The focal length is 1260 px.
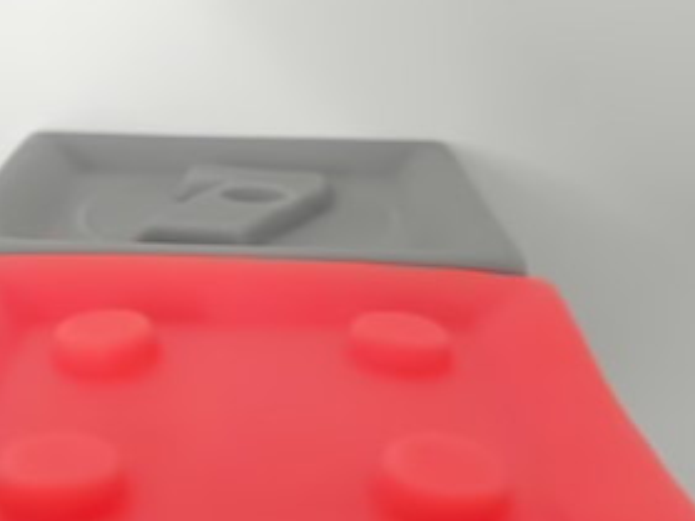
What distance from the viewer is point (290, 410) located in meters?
0.084

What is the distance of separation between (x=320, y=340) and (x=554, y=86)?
0.251 ft

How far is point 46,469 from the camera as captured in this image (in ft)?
0.231

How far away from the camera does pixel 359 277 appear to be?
0.103 meters

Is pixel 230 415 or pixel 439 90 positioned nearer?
pixel 230 415

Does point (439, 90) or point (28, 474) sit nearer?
point (28, 474)

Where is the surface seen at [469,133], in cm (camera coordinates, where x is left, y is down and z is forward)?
(-1.6, -1.6, 16.3)

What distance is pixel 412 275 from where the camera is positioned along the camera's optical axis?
104 mm

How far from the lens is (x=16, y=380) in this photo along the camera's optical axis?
0.086 m

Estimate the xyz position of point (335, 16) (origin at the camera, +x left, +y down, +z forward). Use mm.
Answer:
(2, -30, 158)

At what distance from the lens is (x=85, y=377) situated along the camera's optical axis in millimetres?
87

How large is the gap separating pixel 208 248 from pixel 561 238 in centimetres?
6.8

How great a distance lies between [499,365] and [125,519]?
1.34 inches

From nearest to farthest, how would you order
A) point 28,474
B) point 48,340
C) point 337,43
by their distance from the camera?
1. point 28,474
2. point 48,340
3. point 337,43

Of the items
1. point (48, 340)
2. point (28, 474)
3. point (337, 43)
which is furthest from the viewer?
point (337, 43)

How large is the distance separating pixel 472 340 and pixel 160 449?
3.0 cm

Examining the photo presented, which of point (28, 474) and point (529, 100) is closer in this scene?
point (28, 474)

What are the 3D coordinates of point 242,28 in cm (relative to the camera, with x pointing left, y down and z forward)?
(1.3, -2.9, 15.8)

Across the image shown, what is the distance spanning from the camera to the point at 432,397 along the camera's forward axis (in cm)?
8.8

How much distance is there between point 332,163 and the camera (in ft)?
0.519

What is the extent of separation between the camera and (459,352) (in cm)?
9.6

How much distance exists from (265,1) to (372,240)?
4.7 cm

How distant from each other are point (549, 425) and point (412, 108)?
0.272ft
